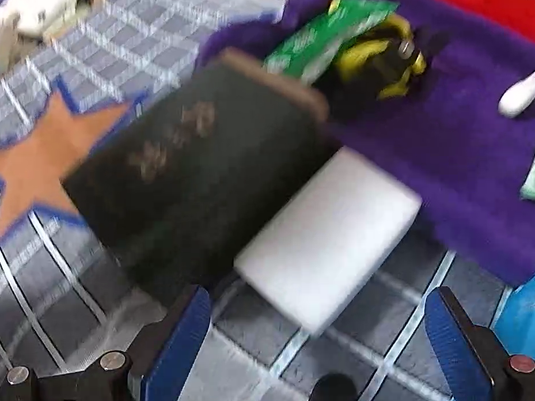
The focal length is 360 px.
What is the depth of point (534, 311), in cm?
12.1
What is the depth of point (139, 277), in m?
0.12
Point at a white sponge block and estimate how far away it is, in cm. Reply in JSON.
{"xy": [308, 262], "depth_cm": 15.3}
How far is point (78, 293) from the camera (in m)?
0.17
